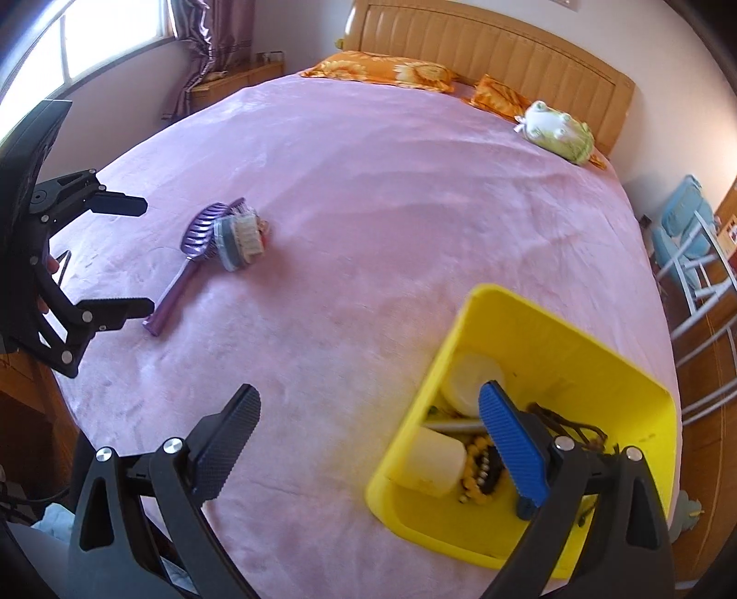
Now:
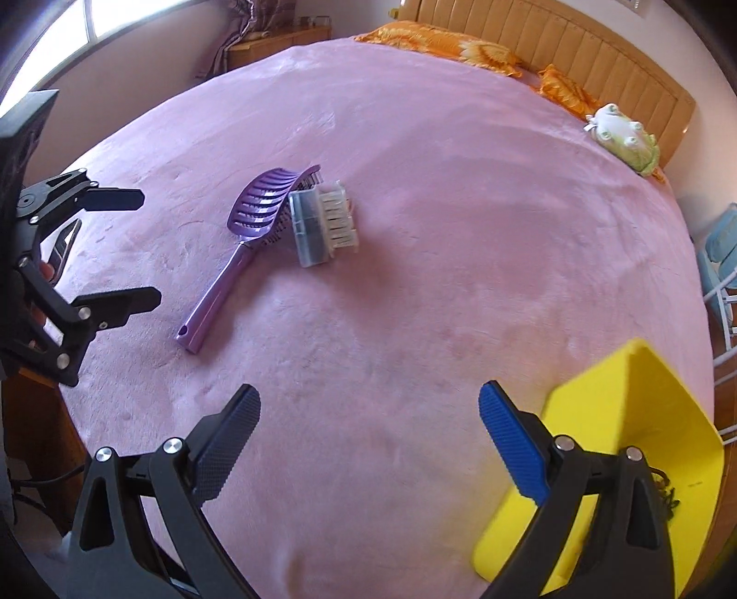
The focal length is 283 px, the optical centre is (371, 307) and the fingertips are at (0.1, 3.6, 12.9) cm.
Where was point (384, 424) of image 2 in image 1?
[276, 371]
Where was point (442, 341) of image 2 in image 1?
[324, 313]
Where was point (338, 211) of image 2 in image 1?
[250, 229]
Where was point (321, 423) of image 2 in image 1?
[233, 371]
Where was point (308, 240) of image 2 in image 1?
[226, 251]
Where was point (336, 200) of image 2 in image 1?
[249, 221]
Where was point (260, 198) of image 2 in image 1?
[201, 226]
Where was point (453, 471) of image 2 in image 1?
[332, 409]
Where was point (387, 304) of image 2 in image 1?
[284, 290]
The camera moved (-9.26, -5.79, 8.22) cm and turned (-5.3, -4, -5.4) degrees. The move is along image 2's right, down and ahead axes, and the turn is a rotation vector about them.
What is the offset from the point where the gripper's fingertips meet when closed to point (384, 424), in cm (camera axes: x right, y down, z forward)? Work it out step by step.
In image 1: (276, 371)
Lens distortion: too large to triangulate
Estimated depth ≈ 20.4 cm
Right of the camera ≈ 1.0 cm
Down from the camera ≈ 9.0 cm
Offset = (right, down, depth) − fingertips = (1.0, 9.0, 20.4) − (0.1, 3.6, 12.9) = (0.9, 5.4, 7.5) cm
Between the fingers? no
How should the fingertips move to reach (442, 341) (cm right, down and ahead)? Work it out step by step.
In image 1: (324, 313)
Lens distortion: small
Corrected for the turn = (324, 313) rotated by (5.3, 4, 5.4) degrees = (345, 283)
Parallax in x = 345 − 442 = -97 px
Pixels from centre = 345 − 371 = -26 px
Depth = (focal length × move right − pixels from centre × move ahead) / parallax = (283 × (-9.26) − (-26) × 8.22) / (-97) = (-2620.58 − (-213.72)) / (-97) = -2406.86 / (-97) = 24.8 cm
Right of the camera ≈ 6.4 cm
Down from the camera ≈ 3.1 cm
Offset = (right, down, depth) − fingertips = (6.4, 3.1, 24.8) − (0.1, 3.6, 12.9) = (6.3, -0.5, 11.9) cm
Between the fingers? no
